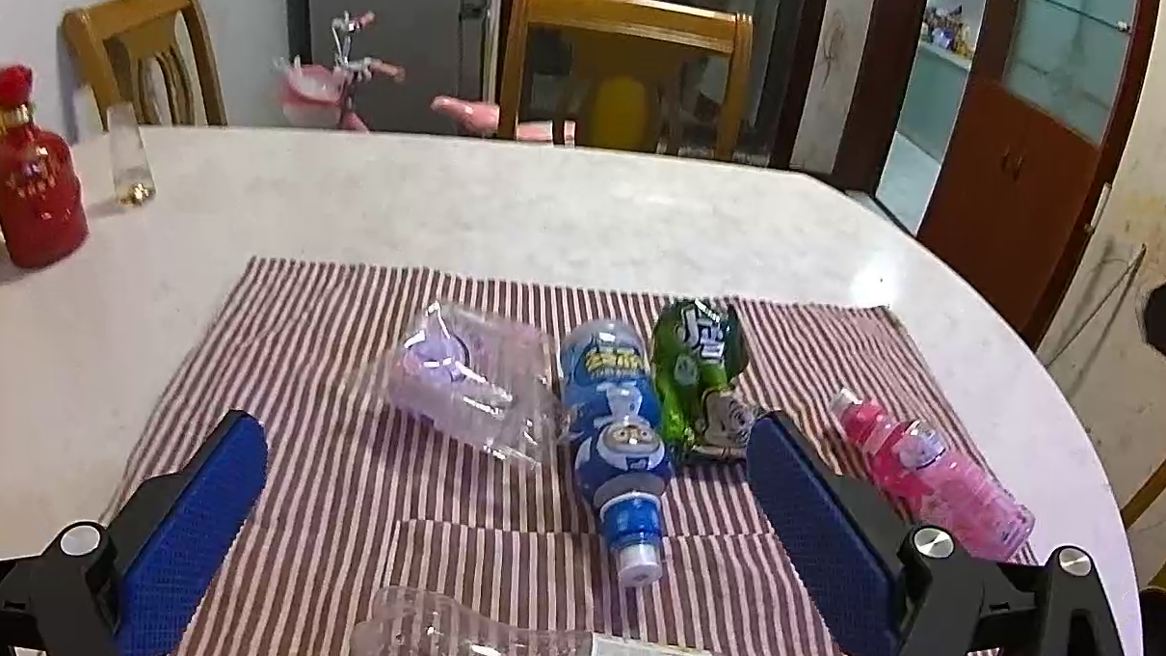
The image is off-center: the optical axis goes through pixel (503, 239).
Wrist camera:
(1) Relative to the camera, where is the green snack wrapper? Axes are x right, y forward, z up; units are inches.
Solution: (4.9, 14.0, -3.2)
